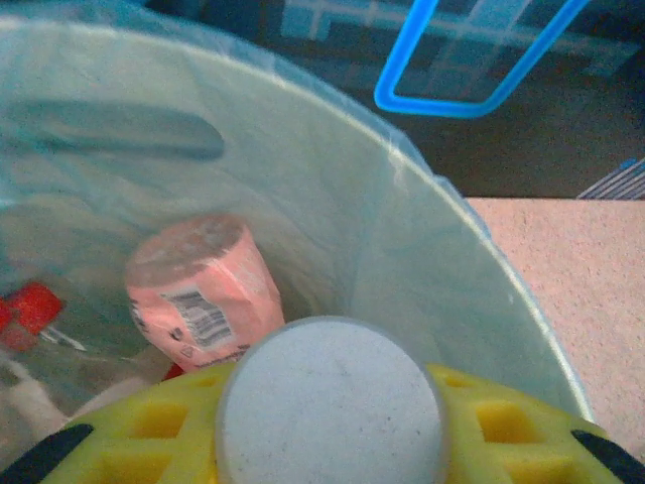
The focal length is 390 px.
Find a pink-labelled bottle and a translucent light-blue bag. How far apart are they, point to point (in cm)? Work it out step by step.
Pink-labelled bottle: pixel (202, 287), depth ≈ 16.1 cm
Translucent light-blue bag: pixel (443, 272), depth ≈ 12.5 cm
Gap in the image plane ≈ 8.8 cm
Depth gap = 16.1 - 12.5 = 3.6 cm
Total distance = √(gap in the image plane² + depth gap²) = √(8.8² + 3.6²) = 9.5 cm
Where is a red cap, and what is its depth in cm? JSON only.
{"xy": [32, 308], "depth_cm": 20.3}
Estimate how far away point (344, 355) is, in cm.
6.8
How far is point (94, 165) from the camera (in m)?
0.161
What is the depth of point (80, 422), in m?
0.064
